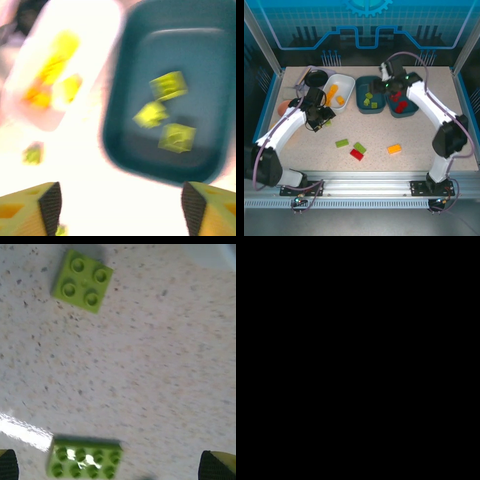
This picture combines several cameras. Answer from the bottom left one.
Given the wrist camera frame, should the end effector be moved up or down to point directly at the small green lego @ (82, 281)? up
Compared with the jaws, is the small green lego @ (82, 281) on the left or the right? left
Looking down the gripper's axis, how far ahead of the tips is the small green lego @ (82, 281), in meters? 0.108
